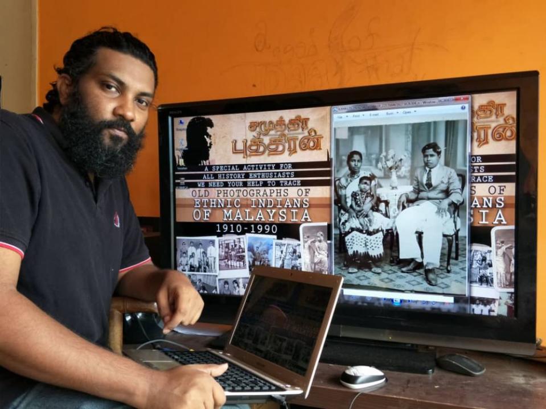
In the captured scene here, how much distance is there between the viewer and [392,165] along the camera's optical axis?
1.13 metres

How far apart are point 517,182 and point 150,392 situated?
2.81 ft

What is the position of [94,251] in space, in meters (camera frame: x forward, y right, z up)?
(1.07, -0.41, -0.11)

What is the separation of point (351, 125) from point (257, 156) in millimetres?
269

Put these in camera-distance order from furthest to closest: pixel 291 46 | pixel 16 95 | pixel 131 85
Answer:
pixel 16 95 → pixel 291 46 → pixel 131 85

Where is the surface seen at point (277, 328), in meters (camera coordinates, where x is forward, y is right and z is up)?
(0.95, 0.01, -0.25)

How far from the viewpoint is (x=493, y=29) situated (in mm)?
1348

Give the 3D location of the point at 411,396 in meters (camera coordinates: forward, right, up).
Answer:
(0.89, 0.26, -0.37)

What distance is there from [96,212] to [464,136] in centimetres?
87

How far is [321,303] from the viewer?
90 centimetres

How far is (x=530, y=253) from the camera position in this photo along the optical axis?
101 cm

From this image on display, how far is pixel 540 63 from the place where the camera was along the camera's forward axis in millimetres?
1310

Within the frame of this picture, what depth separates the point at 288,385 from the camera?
2.80 feet

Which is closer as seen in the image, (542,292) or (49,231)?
(49,231)

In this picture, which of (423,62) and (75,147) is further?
(423,62)

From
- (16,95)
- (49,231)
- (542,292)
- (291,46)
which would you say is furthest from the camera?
(16,95)

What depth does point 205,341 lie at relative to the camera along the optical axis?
128cm

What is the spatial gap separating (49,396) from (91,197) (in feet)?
1.49

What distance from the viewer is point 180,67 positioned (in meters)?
1.76

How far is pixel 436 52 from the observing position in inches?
55.2

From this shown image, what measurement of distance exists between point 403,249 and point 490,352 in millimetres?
344

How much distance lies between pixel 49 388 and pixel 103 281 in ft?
1.04

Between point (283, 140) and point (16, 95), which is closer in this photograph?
point (283, 140)
